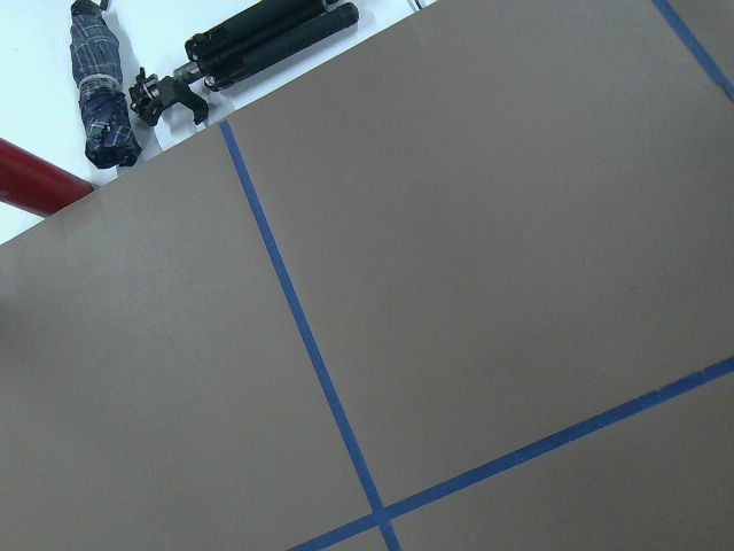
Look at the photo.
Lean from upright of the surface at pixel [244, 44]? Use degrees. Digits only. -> 48
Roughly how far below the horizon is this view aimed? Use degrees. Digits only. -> 72
